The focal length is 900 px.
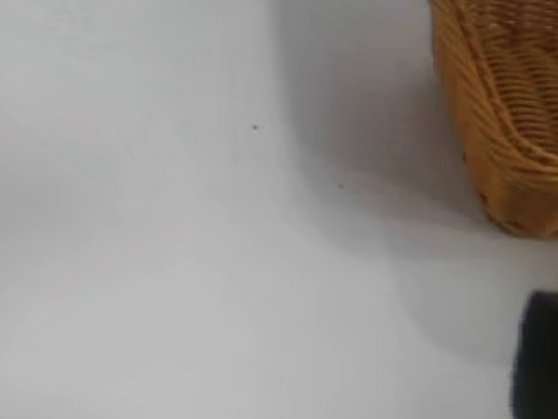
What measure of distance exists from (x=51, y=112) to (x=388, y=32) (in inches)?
8.20

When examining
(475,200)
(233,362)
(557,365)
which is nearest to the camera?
(557,365)

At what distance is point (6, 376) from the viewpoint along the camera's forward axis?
370 mm

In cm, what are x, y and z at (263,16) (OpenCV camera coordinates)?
(-0.9, -11.7, 54.1)

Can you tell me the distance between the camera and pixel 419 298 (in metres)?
0.421

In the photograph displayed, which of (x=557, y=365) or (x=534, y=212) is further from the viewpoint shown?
(x=534, y=212)

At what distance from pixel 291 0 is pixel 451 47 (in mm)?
155

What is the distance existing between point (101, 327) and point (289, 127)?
158mm

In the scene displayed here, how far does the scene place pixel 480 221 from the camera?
45.4cm

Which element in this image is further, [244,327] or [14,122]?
[14,122]

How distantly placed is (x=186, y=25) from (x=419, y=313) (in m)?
0.227

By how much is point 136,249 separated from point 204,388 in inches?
3.11

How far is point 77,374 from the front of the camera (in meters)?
0.374

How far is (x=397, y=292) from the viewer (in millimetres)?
421

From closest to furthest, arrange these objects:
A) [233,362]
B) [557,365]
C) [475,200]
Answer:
1. [557,365]
2. [233,362]
3. [475,200]

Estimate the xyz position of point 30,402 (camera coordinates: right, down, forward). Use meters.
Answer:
(-0.101, 0.078, 0.364)

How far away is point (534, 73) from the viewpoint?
0.511 m

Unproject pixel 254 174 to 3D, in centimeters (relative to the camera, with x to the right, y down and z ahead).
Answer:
(-1.3, -1.8, 46.0)

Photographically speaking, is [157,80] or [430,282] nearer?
[430,282]

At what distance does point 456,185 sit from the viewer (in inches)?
18.49

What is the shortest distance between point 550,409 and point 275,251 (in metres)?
0.314

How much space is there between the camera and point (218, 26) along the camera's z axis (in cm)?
53.1

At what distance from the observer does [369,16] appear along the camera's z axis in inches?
21.70
